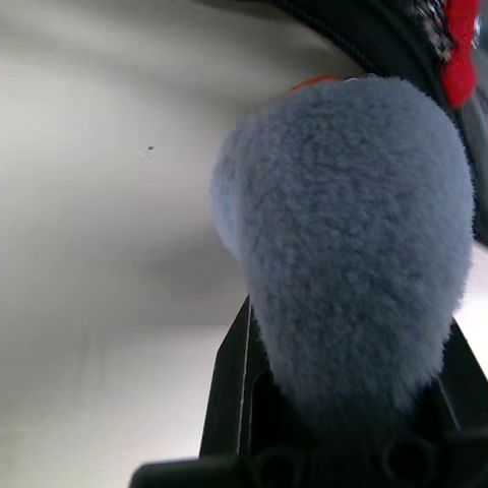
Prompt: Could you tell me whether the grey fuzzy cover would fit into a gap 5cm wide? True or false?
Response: true

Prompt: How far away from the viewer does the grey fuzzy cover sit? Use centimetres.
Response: 5.4cm

